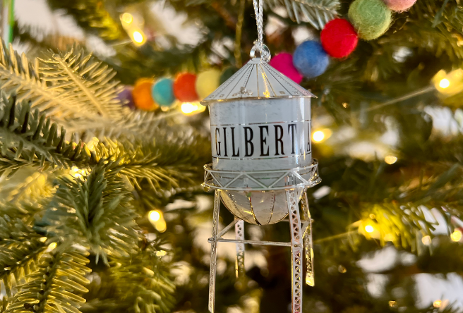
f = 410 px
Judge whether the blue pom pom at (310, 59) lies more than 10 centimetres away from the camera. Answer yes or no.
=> yes
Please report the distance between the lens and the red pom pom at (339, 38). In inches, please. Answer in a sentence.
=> From the lens, the red pom pom at (339, 38) is about 8.1 inches away.
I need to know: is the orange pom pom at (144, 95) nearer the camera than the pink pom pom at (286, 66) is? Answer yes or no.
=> no
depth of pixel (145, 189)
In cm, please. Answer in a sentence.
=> Looking through the camera, pixel (145, 189) is about 24.4 centimetres away.
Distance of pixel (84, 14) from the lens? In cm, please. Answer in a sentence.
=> Measured from the camera, pixel (84, 14) is 26.4 centimetres away.
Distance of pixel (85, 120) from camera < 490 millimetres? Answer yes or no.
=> yes
